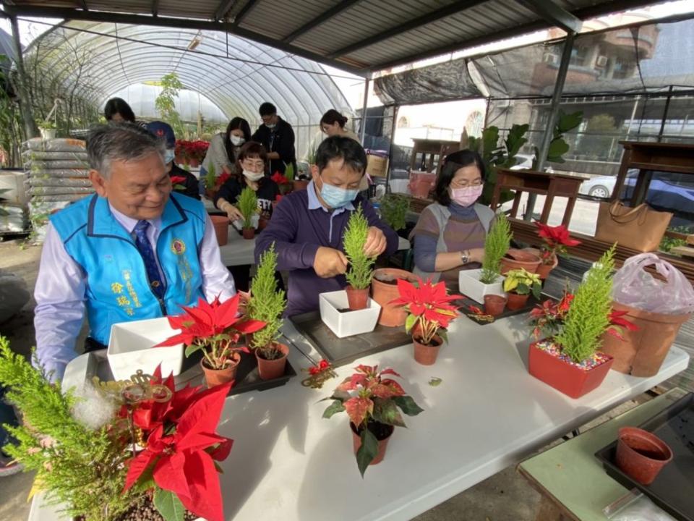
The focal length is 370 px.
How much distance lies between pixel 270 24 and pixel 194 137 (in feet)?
34.9

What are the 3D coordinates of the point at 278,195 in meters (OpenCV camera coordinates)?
(-0.61, -0.58, 3.35)

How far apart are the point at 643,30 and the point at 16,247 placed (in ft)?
26.9

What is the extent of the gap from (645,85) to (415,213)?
10.8 ft

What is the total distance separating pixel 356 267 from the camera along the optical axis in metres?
1.34

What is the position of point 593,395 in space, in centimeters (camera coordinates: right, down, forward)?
(76, 42, 116)

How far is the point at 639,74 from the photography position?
456 centimetres

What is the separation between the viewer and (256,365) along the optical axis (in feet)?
3.83

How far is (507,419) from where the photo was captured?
1022mm

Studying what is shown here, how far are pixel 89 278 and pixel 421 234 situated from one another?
167 cm

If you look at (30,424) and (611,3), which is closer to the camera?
(30,424)

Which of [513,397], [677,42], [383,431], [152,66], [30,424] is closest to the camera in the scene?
[30,424]

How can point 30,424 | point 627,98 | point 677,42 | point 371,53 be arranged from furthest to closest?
point 371,53 → point 627,98 → point 677,42 → point 30,424

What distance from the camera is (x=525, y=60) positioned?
550cm

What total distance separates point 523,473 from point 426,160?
1002 centimetres

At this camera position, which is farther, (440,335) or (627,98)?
(627,98)

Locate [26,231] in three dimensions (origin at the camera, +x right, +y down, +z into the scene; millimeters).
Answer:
(-4610, -411, 5359)

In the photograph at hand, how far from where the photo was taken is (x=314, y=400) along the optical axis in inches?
41.2

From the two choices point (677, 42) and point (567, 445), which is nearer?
point (567, 445)

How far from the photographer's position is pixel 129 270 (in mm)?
1348

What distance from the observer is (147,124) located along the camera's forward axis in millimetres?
2723

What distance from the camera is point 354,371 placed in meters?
1.19

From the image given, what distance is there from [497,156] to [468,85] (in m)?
2.63
